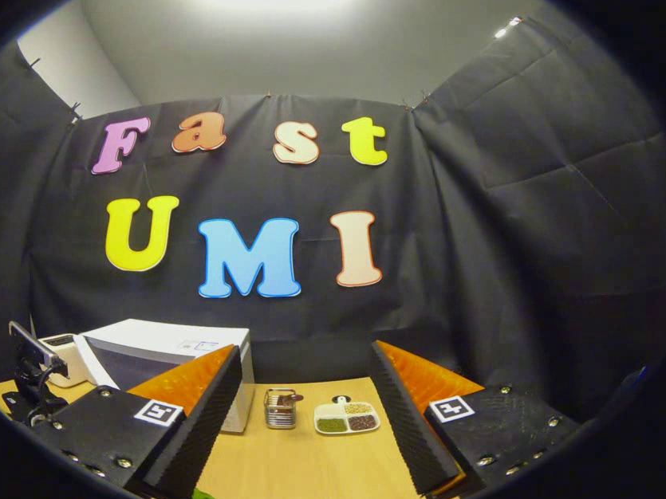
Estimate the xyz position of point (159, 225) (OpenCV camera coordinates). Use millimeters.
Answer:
(-602, -90, 740)

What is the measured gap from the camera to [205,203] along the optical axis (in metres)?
0.80

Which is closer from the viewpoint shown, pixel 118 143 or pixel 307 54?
pixel 118 143

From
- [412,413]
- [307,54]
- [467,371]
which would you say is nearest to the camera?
[412,413]

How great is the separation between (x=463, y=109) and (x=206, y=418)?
1089 millimetres

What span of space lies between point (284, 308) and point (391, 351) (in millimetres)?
708

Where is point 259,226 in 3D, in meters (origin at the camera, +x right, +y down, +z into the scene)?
(-0.248, -0.087, 0.834)

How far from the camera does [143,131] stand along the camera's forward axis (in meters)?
0.76

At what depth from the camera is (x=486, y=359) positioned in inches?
25.65

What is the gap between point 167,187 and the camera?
768 mm

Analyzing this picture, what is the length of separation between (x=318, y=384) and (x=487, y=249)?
0.73m

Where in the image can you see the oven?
[165, 351]

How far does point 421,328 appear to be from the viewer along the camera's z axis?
2.756ft

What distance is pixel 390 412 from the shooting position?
0.10 meters

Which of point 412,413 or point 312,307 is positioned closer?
point 412,413

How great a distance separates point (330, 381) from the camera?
2.524 ft

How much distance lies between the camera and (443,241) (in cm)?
88.6

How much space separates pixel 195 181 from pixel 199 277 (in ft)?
1.30
